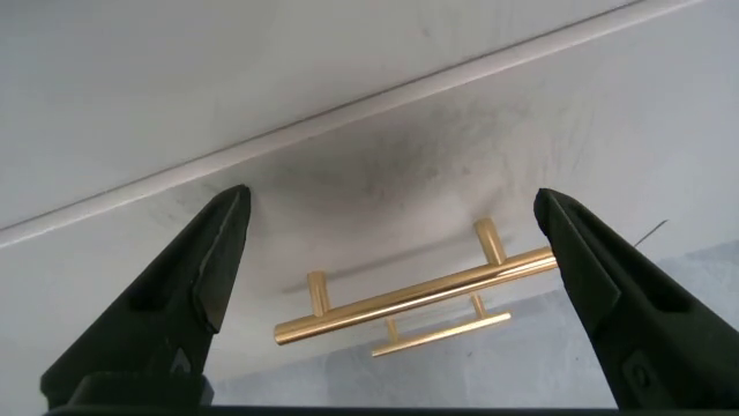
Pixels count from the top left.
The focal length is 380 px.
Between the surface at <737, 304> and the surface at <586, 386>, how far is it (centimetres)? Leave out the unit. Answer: 21.6
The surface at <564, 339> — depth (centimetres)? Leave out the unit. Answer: 52.9
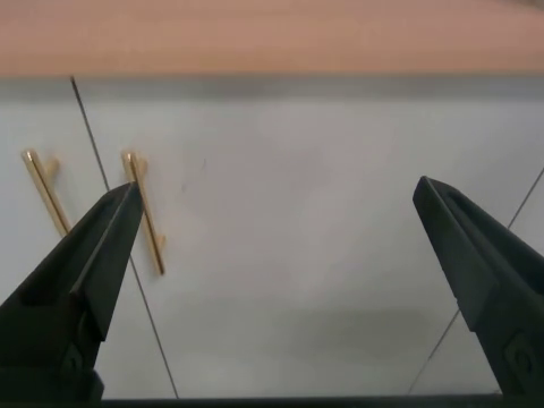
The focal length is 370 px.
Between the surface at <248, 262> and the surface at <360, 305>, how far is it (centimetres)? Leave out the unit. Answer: 15.3
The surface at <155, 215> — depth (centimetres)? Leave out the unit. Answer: 33.5
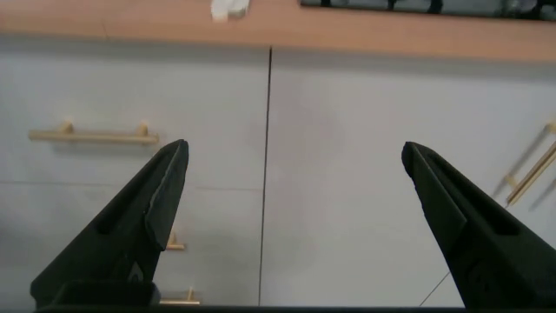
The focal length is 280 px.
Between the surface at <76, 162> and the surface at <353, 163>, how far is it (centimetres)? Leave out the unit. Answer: 38.0
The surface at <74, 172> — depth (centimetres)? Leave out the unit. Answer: 39.2
